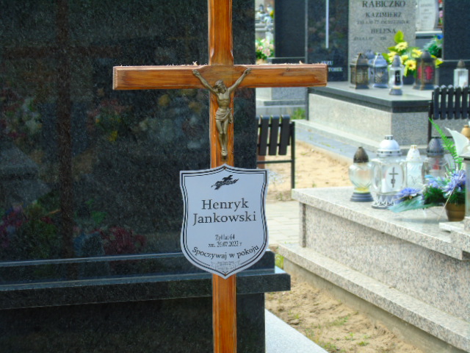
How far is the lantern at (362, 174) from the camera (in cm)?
586.5
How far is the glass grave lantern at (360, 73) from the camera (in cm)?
1148.1
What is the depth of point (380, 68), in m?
11.565
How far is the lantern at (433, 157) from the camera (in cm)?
593.3
